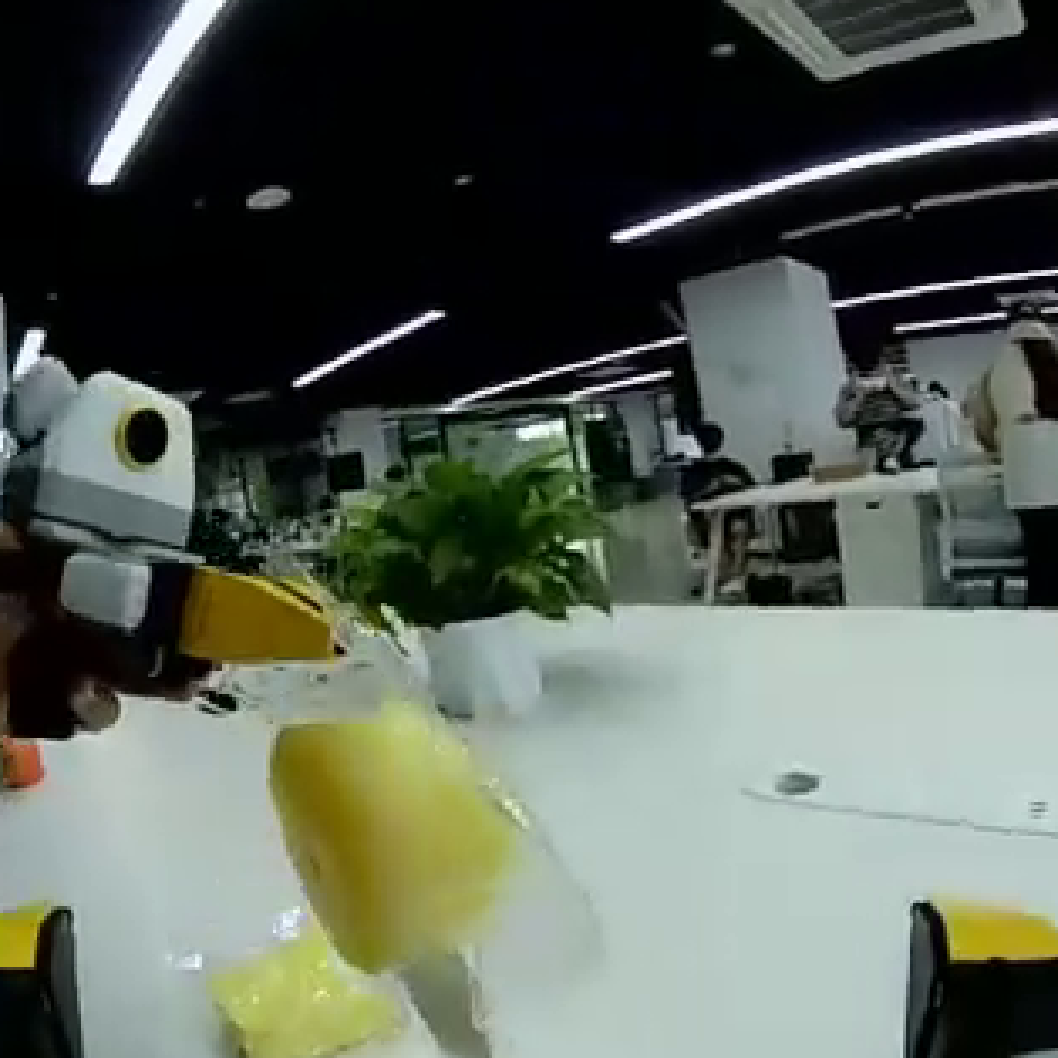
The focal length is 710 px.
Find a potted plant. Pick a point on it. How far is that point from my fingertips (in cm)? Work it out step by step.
Where the fingertips would meet: pixel (553, 895), depth ≈ 12.8 cm
Potted plant: pixel (463, 550), depth ≈ 81.3 cm
Forward = object depth - fingertip depth = 81.3 - 12.8 = 68.5 cm
Right of the fingertips ≈ -4.6 cm
Down from the fingertips ≈ -11.7 cm
Straight-line distance = √(forward² + right² + down²) = √(68.5² + (-4.6)² + (-11.7)²) = 69.6 cm
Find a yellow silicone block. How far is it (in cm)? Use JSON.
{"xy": [402, 844], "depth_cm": 16.3}
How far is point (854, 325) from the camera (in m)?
5.342
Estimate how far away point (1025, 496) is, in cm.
194.1
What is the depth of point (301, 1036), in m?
0.322
